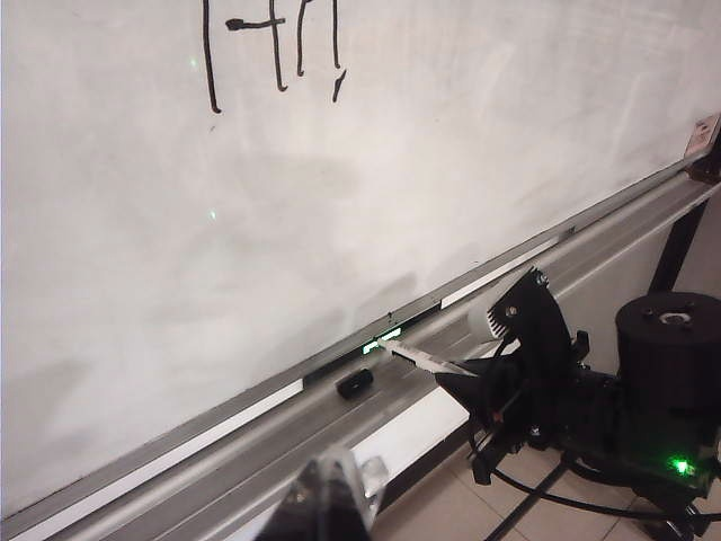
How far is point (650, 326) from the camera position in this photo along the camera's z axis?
29.9 centimetres

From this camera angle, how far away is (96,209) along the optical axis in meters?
0.27

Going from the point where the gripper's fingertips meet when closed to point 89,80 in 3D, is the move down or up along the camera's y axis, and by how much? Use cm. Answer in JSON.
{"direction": "up", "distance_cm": 12.7}

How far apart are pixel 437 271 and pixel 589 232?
31.3 cm

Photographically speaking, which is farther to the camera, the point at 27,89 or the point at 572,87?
the point at 572,87

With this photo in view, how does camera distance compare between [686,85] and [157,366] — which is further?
[686,85]

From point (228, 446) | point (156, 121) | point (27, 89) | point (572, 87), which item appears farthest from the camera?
point (572, 87)

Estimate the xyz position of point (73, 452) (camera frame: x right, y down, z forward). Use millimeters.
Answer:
(-191, 117, 332)

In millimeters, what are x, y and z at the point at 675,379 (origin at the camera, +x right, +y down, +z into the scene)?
(168, 59, 282)

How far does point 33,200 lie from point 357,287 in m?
0.26

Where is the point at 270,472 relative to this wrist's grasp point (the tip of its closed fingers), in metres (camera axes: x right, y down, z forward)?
(-0.068, 0.118, 0.303)

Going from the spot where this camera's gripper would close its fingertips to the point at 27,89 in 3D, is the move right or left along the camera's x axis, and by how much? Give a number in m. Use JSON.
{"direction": "left", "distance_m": 0.141}

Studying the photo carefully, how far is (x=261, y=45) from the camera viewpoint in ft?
0.94

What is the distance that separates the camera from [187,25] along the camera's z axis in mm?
256

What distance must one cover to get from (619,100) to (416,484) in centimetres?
116.3

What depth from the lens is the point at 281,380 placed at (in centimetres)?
43.6

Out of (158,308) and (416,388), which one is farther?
(416,388)

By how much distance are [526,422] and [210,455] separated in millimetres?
243

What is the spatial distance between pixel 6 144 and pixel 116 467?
0.769 ft

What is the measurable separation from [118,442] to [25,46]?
0.834 feet

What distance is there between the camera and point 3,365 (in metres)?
0.28

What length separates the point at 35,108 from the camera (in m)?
0.23

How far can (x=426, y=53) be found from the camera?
0.37 meters

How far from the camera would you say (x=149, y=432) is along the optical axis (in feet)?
1.21

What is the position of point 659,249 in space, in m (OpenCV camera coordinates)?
(0.628, -0.048, 1.116)

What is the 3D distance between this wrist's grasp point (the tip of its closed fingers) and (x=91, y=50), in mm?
228

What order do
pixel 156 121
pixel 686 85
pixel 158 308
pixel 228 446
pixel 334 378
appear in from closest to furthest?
pixel 156 121 → pixel 158 308 → pixel 228 446 → pixel 334 378 → pixel 686 85
